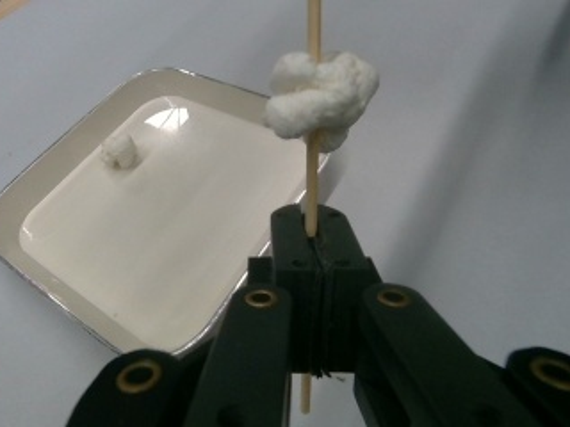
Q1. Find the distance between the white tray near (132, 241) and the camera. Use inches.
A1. 8.0 in.

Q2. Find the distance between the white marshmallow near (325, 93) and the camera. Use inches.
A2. 3.5 in.

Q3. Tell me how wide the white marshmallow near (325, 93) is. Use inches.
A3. 0.9 in.

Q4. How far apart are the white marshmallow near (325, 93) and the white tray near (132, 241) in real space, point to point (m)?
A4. 0.147 m.

